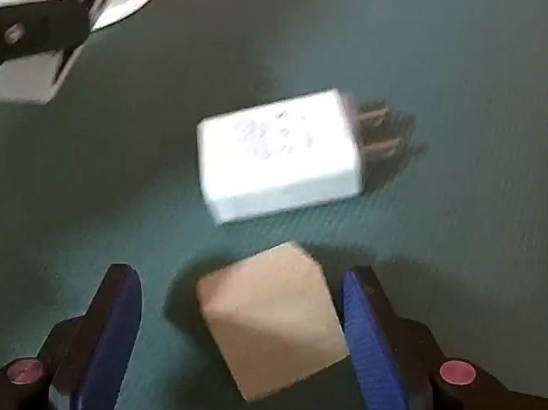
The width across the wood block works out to 3.2 centimeters.
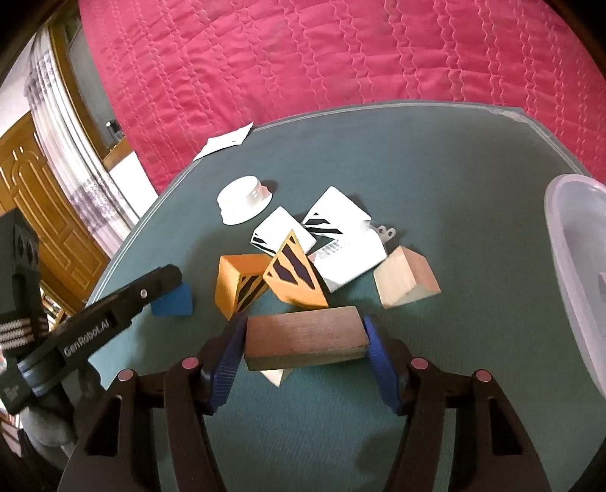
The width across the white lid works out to 5.7 centimeters.
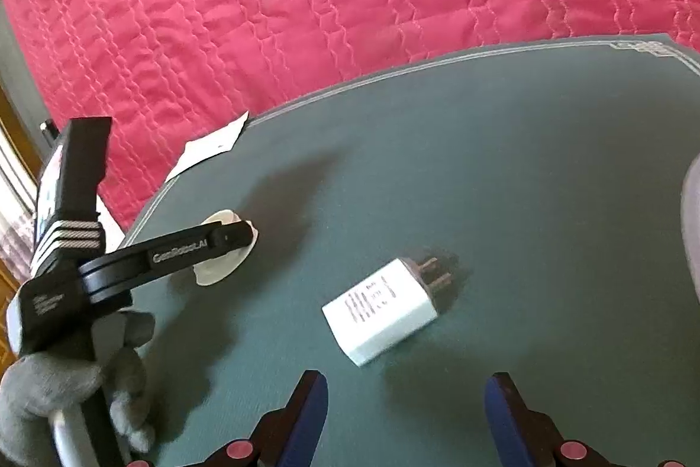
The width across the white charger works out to 3.3 centimeters.
